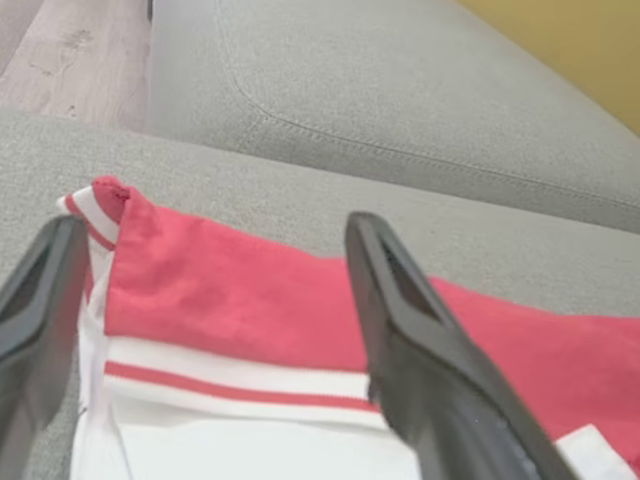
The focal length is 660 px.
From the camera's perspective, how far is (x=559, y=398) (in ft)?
0.821

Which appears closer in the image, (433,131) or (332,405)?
(332,405)

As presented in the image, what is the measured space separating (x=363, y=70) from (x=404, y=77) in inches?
1.85

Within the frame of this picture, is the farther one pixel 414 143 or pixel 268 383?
pixel 414 143

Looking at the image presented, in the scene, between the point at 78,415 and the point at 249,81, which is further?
the point at 249,81

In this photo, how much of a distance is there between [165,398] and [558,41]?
108.0cm

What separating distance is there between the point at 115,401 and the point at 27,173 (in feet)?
0.472

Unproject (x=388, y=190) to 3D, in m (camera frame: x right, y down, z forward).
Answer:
(0.040, -0.030, 0.409)

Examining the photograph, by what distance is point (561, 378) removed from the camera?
0.836ft

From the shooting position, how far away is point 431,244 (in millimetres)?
350

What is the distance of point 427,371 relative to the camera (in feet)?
0.270

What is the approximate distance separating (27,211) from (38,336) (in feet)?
0.636

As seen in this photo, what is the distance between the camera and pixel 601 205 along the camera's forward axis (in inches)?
26.11

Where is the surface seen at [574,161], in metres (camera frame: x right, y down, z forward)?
(0.241, -0.078, 0.674)

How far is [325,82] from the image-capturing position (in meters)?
0.607

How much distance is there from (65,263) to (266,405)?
4.47 inches

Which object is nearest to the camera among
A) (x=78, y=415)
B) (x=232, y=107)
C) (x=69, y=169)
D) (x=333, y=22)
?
(x=78, y=415)

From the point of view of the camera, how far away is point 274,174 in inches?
14.72

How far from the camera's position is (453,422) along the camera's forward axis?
0.077 m

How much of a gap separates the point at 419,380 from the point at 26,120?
0.314 metres

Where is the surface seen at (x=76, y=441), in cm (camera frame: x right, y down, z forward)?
(-6.5, 5.4, 17.2)

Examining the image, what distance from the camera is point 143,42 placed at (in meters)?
1.525

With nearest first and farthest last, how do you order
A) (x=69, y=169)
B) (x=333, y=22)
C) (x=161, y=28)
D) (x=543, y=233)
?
(x=69, y=169), (x=543, y=233), (x=333, y=22), (x=161, y=28)
